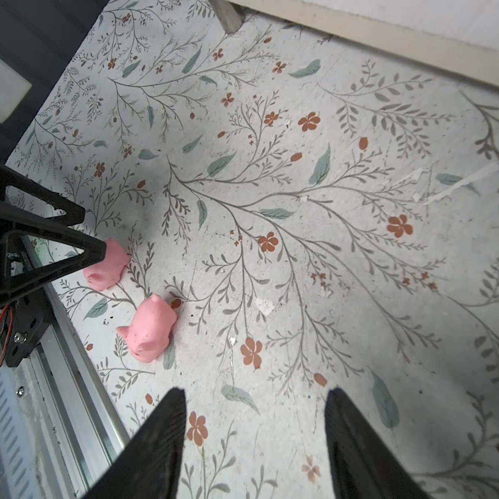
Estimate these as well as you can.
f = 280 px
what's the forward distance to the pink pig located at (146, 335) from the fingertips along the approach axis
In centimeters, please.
9.6 centimeters forward.
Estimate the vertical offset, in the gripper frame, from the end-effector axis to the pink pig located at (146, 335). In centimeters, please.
Move 6.3 centimeters down.
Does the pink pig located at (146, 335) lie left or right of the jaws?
I'd say left.
